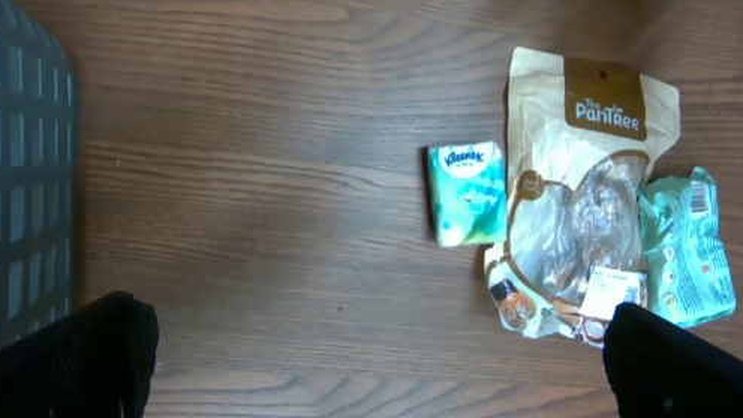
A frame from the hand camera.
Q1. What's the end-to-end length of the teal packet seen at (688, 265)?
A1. 11.8 cm

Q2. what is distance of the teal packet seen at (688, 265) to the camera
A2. 39.2 cm

